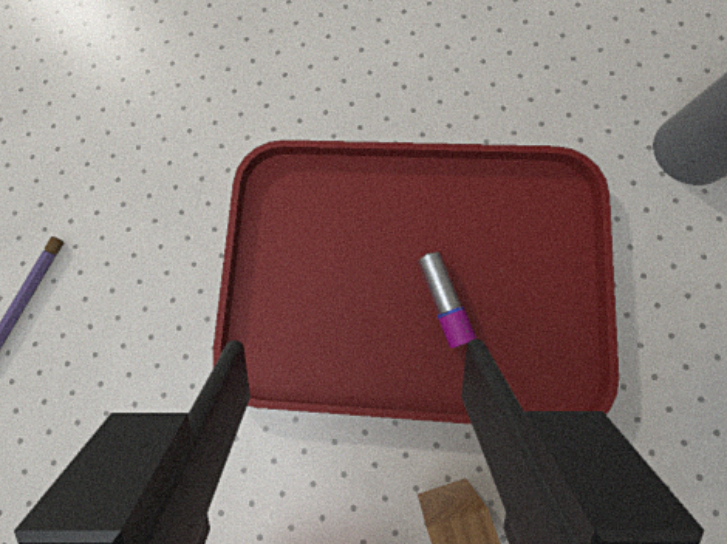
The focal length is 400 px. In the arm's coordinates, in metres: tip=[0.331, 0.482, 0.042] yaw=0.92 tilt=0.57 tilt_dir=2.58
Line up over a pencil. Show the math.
Pencil: at (17, 306)
Going straight down, the gripper lands at: (365, 364)
Error right in the image ≈ -0.203 m
Error up in the image ≈ 0.034 m
Image right, in the arm's axes = (cos(yaw), sin(yaw)) = (cos(0.92), sin(0.92)) = (0.606, 0.796)
Image up, in the arm's axes = (-sin(yaw), cos(yaw)) = (-0.796, 0.606)
Move = error right × image right + error up × image up = -0.203 × (0.606, 0.796) + 0.034 × (-0.796, 0.606) = (-0.150, -0.141) m
New position = tip + move = (0.331, 0.482) + (-0.150, -0.141) = (0.181, 0.341) m
Distance to move = √((-0.150)² + (-0.141)²) = 0.206 m
Already lined up (within 0.02 m)? 0.206 ≥ 0.02, so no
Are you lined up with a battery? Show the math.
Battery: at (446, 299)
Going straight down, the gripper lands at: (365, 364)
Error right in the image ≈ 0.043 m
Error up in the image ≈ 0.033 m
Image right, in the arm's axes = (cos(yaw), sin(yaw)) = (cos(0.92), sin(0.92)) = (0.606, 0.796)
Image up, in the arm's axes = (-sin(yaw), cos(yaw)) = (-0.796, 0.606)
Move = error right × image right + error up × image up = 0.043 × (0.606, 0.796) + 0.033 × (-0.796, 0.606) = (0.000, 0.054) m
New position = tip + move = (0.331, 0.482) + (0.000, 0.054) = (0.331, 0.536) m
Distance to move = √(0.000² + 0.054²) = 0.054 m
Lined up (within 0.02 m)? 0.054 ≥ 0.02, so no
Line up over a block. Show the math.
Block: at (463, 532)
Going straight down, the gripper lands at: (365, 364)
Error right in the image ≈ 0.040 m
Error up in the image ≈ -0.068 m
Image right, in the arm's axes = (cos(yaw), sin(yaw)) = (cos(0.92), sin(0.92)) = (0.606, 0.796)
Image up, in the arm's axes = (-sin(yaw), cos(yaw)) = (-0.796, 0.606)
Move = error right × image right + error up × image up = 0.040 × (0.606, 0.796) + (-0.068) × (-0.796, 0.606) = (0.078, -0.009) m
New position = tip + move = (0.331, 0.482) + (0.078, -0.009) = (0.409, 0.473) m
Distance to move = √(0.078² + (-0.009)²) = 0.079 m
Already lined up (within 0.02 m)? 0.079 ≥ 0.02, so no
